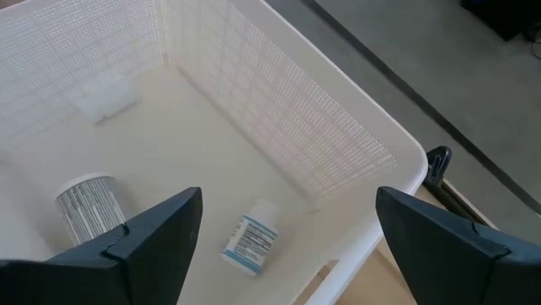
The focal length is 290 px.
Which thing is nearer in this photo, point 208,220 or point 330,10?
point 208,220

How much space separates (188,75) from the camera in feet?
1.46

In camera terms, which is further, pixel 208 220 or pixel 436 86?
pixel 436 86

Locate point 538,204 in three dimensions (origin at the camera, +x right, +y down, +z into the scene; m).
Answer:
(1.574, 0.307, 1.668)

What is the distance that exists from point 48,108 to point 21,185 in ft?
0.33

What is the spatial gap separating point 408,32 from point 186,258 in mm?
2365

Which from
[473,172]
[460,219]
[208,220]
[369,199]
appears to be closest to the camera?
[460,219]

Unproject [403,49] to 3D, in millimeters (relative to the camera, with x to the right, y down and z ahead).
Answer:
(911, -704, 1965)

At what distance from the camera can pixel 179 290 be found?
3.35 inches

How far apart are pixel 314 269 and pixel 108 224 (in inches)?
8.25

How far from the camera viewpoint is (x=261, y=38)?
0.29 meters

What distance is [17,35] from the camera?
0.28 m

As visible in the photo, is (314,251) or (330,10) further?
(330,10)

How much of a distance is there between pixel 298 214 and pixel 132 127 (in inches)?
10.40

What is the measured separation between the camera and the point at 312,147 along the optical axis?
33.8 cm

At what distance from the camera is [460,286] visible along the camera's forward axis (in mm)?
68

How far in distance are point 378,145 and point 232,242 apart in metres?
0.20

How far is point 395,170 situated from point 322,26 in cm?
189.8

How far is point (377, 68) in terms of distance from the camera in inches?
73.03

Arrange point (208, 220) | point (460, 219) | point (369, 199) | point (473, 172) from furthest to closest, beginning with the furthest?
1. point (473, 172)
2. point (208, 220)
3. point (369, 199)
4. point (460, 219)

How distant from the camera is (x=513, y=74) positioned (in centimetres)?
209.6

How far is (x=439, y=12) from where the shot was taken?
2.21 meters

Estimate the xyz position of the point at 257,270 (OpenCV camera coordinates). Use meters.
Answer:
(-0.016, 0.145, 0.352)
